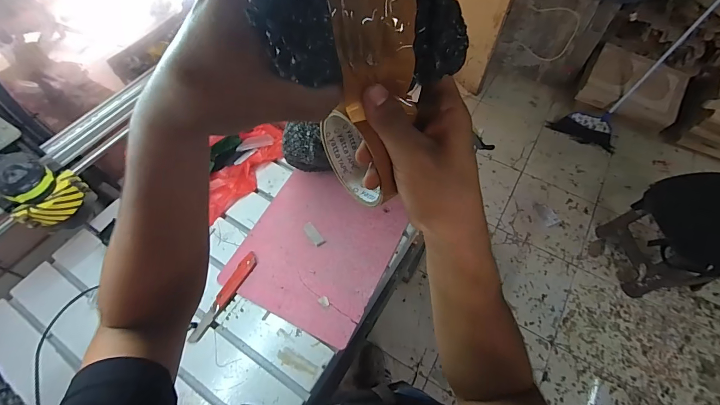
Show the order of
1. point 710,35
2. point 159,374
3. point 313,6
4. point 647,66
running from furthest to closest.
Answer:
1. point 647,66
2. point 710,35
3. point 159,374
4. point 313,6

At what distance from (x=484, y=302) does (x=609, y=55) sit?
221.4 cm

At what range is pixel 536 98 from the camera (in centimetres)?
212.7

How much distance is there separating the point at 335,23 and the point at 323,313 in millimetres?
672

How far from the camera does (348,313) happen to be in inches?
29.50

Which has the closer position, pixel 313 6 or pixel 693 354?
pixel 313 6

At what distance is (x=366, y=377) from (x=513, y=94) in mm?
1817

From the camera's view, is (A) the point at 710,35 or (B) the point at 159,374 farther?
(A) the point at 710,35

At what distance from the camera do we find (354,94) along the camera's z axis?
0.766ft

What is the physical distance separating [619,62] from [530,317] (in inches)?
56.71

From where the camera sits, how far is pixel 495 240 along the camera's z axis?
1.696 m

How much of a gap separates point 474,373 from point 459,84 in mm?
2135

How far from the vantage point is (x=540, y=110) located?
2.094 metres

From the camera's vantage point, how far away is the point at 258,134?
38.25 inches

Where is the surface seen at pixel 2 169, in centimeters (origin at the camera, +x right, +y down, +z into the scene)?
(-57.4, -5.3, 56.0)

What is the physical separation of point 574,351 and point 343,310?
1209 millimetres

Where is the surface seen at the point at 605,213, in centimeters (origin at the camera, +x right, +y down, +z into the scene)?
(124.9, 5.4, 177.3)

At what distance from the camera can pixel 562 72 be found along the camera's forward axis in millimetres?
2066

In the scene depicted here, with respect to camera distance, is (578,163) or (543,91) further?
(543,91)

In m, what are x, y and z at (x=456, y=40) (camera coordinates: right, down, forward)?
(0.054, -0.092, 0.196)

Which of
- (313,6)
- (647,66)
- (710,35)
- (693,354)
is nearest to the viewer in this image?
(313,6)

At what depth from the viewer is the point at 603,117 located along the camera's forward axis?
191.9 centimetres

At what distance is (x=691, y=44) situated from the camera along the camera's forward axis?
6.116 feet
